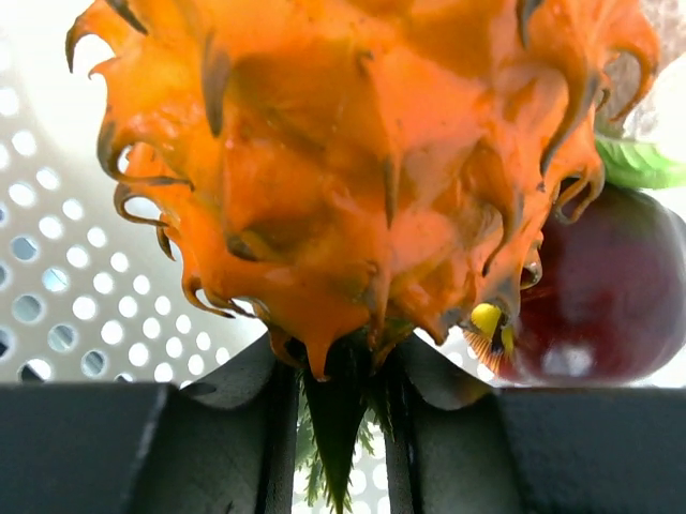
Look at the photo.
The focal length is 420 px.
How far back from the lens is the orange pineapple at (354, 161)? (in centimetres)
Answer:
5.9 centimeters
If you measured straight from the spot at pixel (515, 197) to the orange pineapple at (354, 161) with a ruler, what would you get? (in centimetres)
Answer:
2.7 centimeters
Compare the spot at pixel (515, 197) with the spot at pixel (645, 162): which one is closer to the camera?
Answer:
The spot at pixel (515, 197)
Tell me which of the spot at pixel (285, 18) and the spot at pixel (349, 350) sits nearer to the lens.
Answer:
The spot at pixel (285, 18)
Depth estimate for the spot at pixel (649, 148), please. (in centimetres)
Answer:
10.3 centimeters
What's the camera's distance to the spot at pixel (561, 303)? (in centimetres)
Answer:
11.2 centimeters
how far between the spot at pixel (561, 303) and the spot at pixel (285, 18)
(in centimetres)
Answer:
9.9 centimeters
